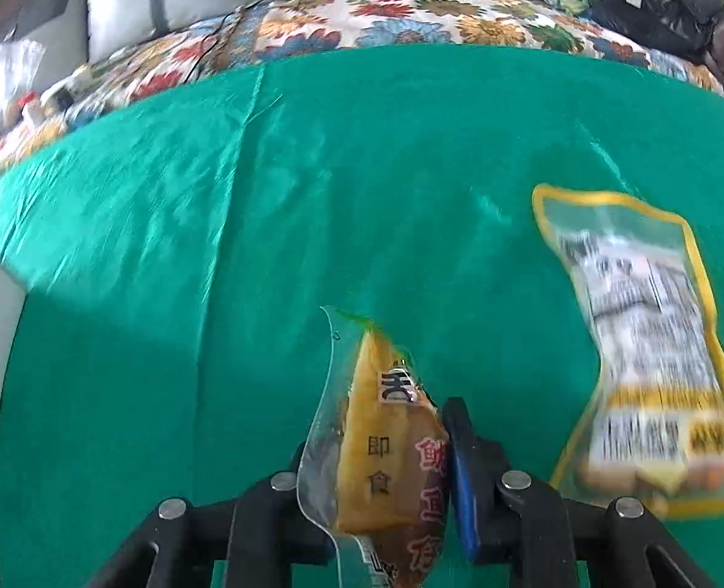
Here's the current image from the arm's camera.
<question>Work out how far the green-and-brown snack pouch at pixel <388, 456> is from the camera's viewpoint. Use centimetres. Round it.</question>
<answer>Depth: 8 centimetres.</answer>
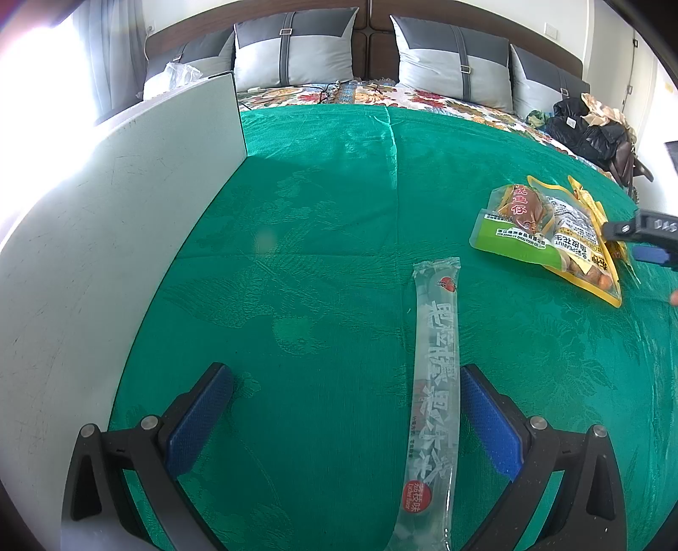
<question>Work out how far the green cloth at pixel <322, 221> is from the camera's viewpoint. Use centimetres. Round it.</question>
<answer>Depth: 17 centimetres.</answer>
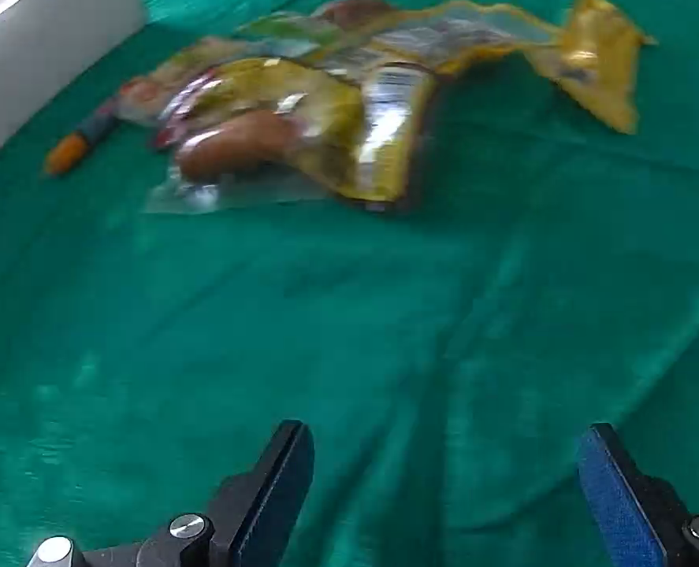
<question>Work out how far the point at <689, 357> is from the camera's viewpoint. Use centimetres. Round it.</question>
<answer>Depth: 12 centimetres.</answer>
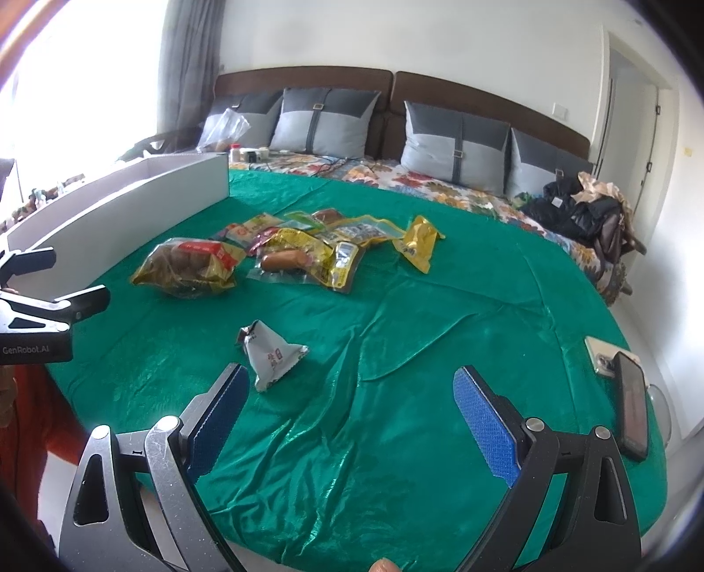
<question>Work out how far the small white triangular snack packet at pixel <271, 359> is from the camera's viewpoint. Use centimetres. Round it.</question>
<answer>Depth: 19 centimetres.</answer>
